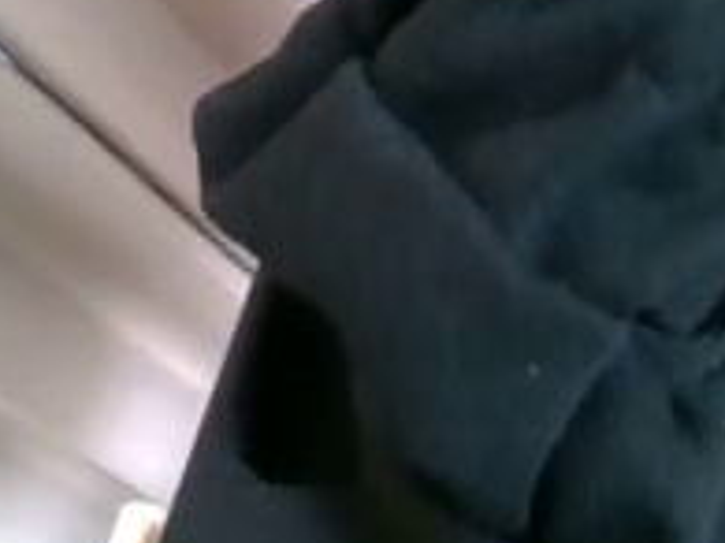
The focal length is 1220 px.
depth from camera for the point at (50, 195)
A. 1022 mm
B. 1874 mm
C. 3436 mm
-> A
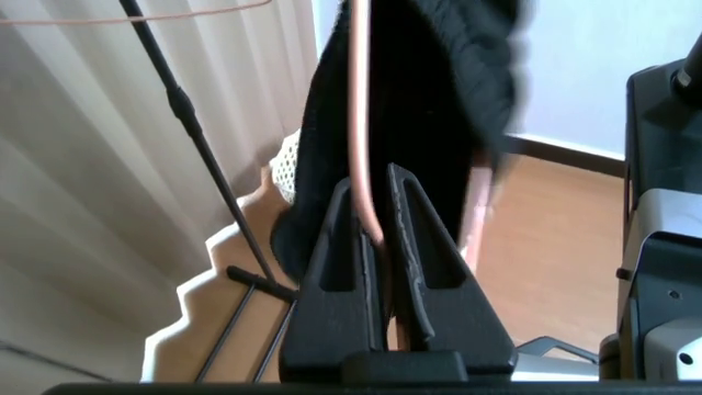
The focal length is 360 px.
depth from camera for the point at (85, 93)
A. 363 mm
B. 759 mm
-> B
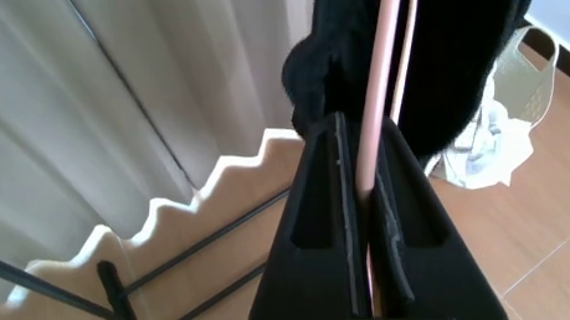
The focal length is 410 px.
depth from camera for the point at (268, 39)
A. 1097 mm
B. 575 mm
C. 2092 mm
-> A
